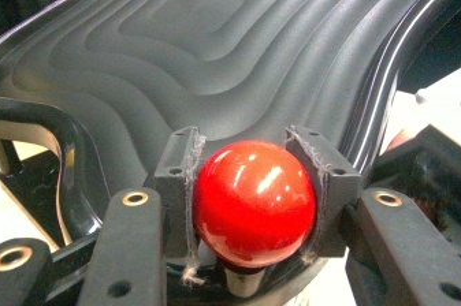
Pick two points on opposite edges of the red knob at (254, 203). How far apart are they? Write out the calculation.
True size ≈ 3.2 cm
Endpoints: (196, 208), (315, 199)
Size in pixels = sqrt((315 - 196)^2 + (208 - 199)^2) = 119 px
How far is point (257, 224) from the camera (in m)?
0.072
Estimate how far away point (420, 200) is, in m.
0.174
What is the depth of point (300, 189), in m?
0.078
